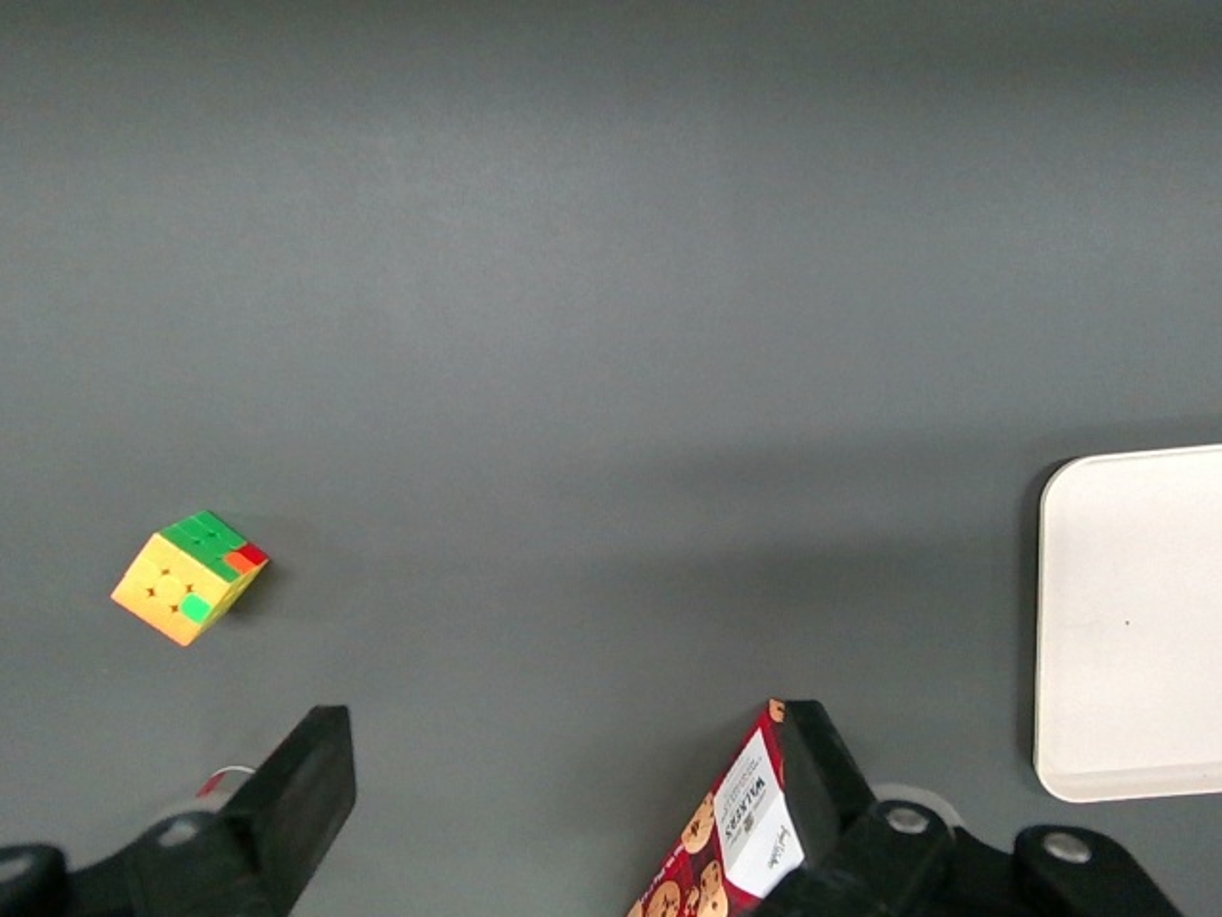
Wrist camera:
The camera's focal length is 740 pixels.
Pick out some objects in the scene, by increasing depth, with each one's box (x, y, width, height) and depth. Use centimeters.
- colorful puzzle cube: [111, 512, 158, 134]; 45.9 cm
- white plastic tray: [1035, 445, 187, 357]; 54.1 cm

